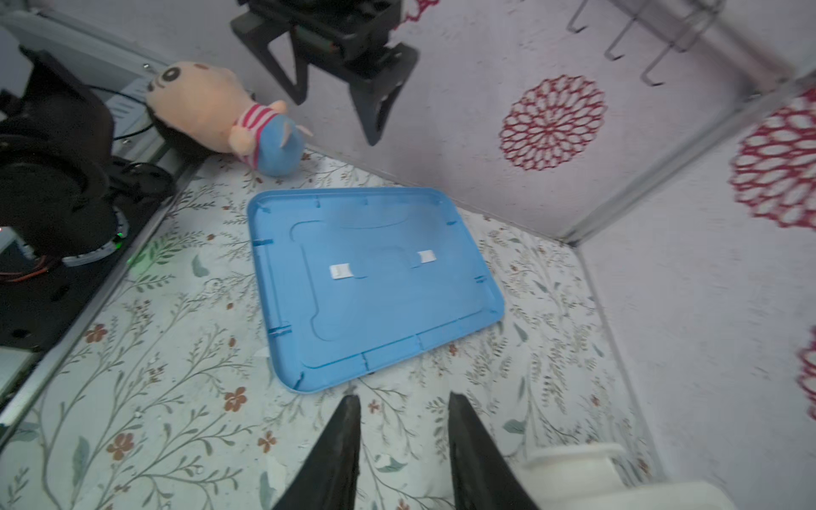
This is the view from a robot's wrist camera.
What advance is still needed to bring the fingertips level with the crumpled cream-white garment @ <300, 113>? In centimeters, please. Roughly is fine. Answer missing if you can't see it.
missing
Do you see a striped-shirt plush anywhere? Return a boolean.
true
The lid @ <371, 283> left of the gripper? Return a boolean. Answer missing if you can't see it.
true
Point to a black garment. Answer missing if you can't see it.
missing
